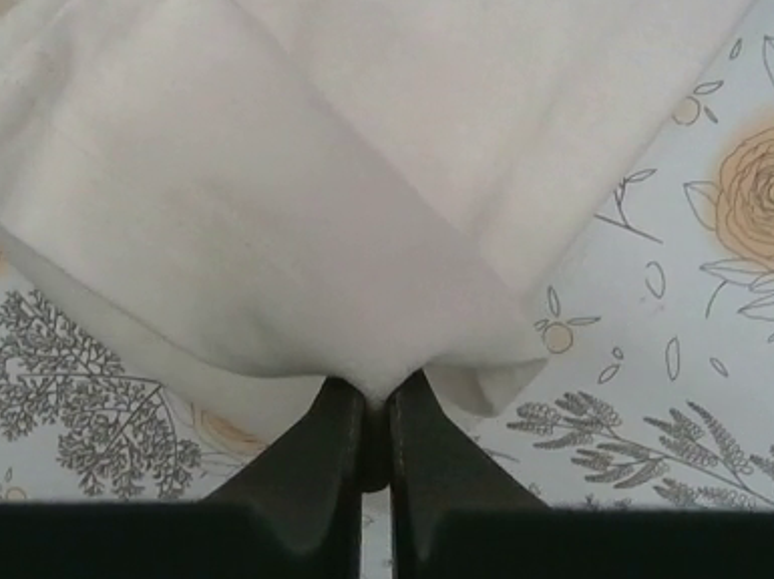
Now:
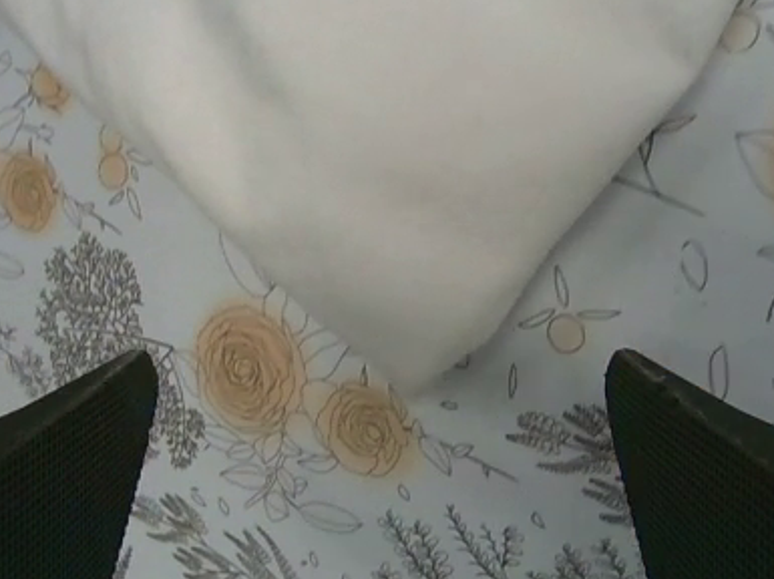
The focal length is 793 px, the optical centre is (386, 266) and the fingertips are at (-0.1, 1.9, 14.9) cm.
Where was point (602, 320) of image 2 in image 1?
[586, 325]
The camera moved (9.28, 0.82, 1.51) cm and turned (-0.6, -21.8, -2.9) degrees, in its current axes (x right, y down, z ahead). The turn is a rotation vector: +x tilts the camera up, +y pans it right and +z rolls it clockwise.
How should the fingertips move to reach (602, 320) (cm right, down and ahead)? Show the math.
In image 1: (586, 325)
Lens distortion: small
Without the rotation = (586, 325) rotated by (0.6, 21.8, 2.9) degrees = (957, 348)
Parallax in x = 957 - 602 = 355 px
Pixels from centre = 957 - 386 = 571 px
Depth = (focal length * move right - pixels from centre * move ahead) / parallax = (793 * 9.28 - 571 * 1.51) / 355 = (7359.04 - 862.21) / 355 = 6496.83 / 355 = 18.3 cm
Right of the camera = (x - centre x) * depth / focal length = (602 - 386) * 18.3 / 793 = 5.0 cm
Down from the camera = (y - centre y) * depth / focal length = (320 - 266) * 18.3 / 793 = 1.2 cm
Offset = (right, down, depth) - fingertips = (5.0, 1.2, 18.3) - (-0.1, 1.9, 14.9) = (5.1, -0.7, 3.4) cm
Between the fingers? no
